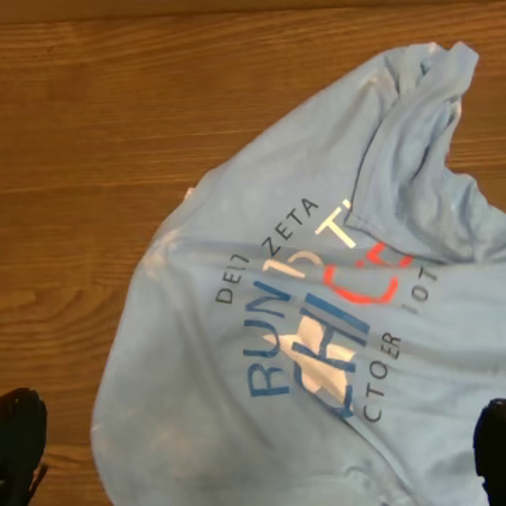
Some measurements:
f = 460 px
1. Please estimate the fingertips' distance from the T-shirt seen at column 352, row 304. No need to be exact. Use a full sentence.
The straight-line distance between the gripper tips and the T-shirt seen at column 352, row 304 is 27 cm.
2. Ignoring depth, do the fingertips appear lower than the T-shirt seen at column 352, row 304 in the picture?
Yes.
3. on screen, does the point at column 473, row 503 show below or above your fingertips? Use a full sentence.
The point at column 473, row 503 appears below the fingertips in the picture.
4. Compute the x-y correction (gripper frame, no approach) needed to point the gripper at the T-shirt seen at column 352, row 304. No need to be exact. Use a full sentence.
The alignment correction needed for the T-shirt seen at column 352, row 304 in the gripper frame is 7 cm to the right and 12 cm down.
